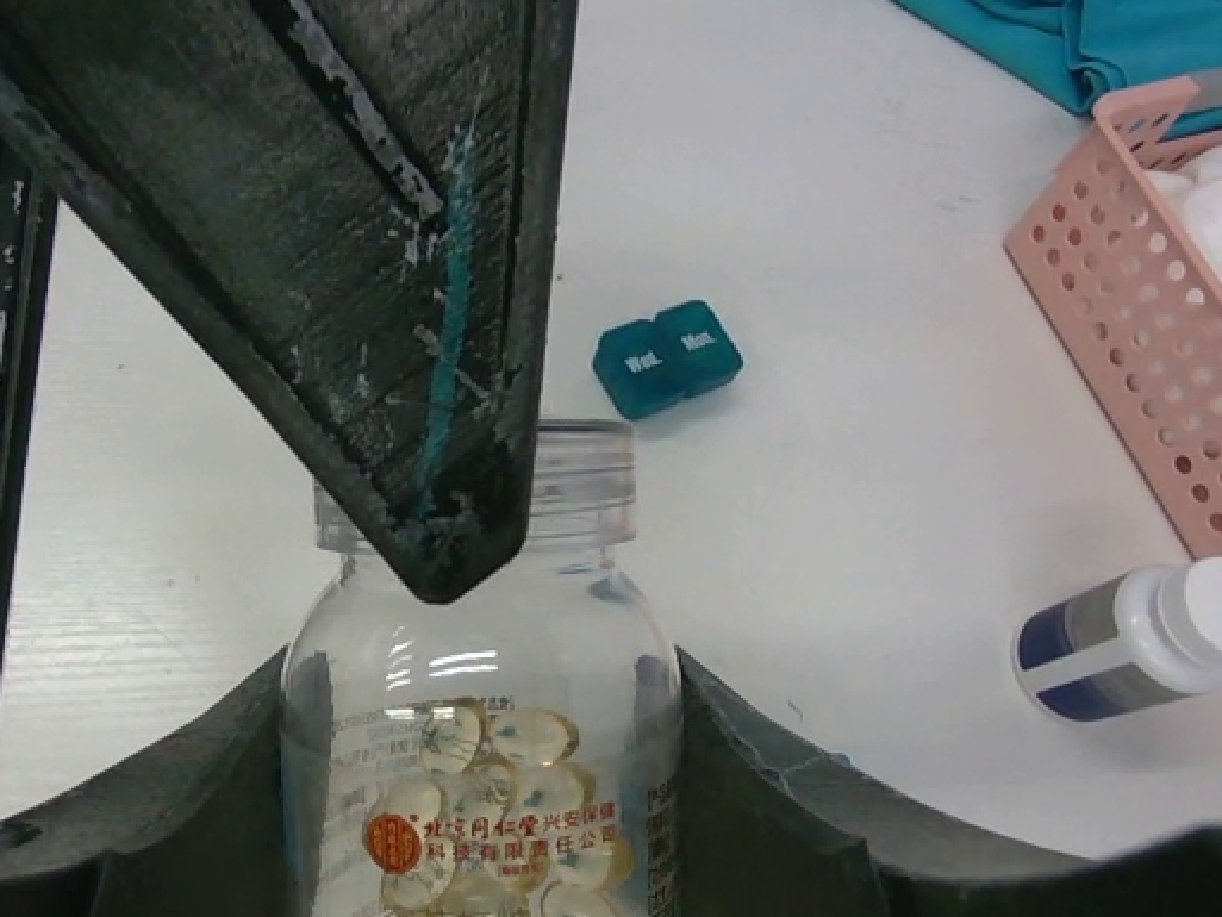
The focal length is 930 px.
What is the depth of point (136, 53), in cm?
7.5
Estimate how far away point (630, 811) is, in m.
0.100
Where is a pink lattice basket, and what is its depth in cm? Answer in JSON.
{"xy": [1158, 339], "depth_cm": 41.6}
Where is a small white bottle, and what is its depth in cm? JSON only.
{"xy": [1154, 637], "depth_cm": 33.3}
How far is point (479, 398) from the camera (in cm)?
8.6
